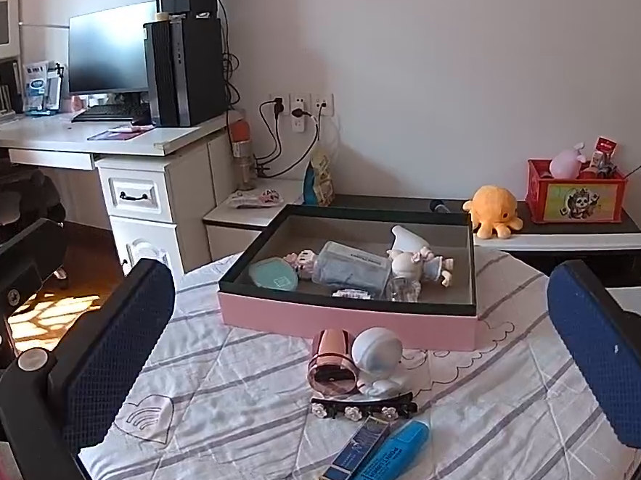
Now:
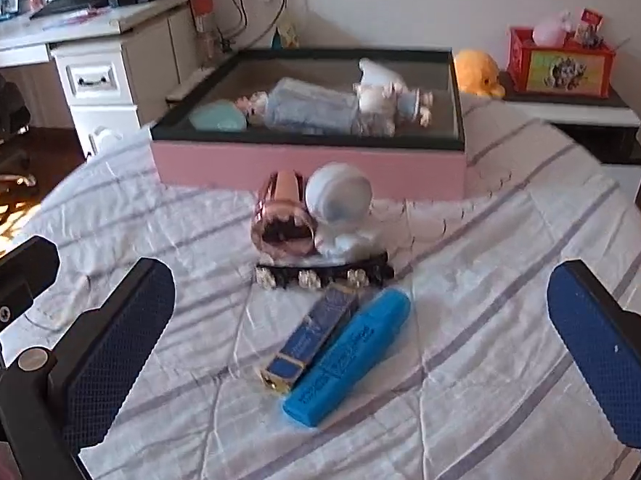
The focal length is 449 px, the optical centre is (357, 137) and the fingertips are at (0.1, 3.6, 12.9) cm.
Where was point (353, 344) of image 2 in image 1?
[385, 459]
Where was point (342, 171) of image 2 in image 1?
[381, 335]
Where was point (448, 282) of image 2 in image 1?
[457, 415]
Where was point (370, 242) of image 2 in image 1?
[400, 386]
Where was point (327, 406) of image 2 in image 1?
out of view
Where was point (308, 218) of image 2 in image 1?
[352, 366]
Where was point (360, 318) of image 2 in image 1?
[391, 441]
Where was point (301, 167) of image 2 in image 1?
[346, 326]
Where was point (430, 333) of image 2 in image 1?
[442, 453]
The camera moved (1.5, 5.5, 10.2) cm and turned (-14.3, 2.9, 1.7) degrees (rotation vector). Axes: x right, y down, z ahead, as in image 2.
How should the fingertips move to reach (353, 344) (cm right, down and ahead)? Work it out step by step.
Same point in image 1: (385, 459)
Lens distortion: too large to triangulate
Depth ≈ 23.1 cm
Right of the camera ≈ -0.2 cm
Down from the camera ≈ 11.5 cm
From the fingertips = (right, down, depth) − fingertips = (-0.2, 11.5, 23.1) − (0.1, 3.6, 12.9) = (-0.3, 7.9, 10.2) cm
Between the fingers? no
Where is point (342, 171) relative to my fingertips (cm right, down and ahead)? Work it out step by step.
Same point in image 1: (381, 335)
Lens distortion: too large to triangulate
Depth ≈ 30.0 cm
Right of the camera = (x − centre x) × depth ÷ focal length = (342 − 357) × 30.0 ÷ 449 = -1.0 cm
Down from the camera = (y − centre y) × depth ÷ focal length = (171 − 137) × 30.0 ÷ 449 = 2.3 cm
From the fingertips = (right, down, depth) − fingertips = (-1.0, 2.3, 30.0) − (0.1, 3.6, 12.9) = (-1.1, -1.3, 17.1) cm
Between the fingers? no
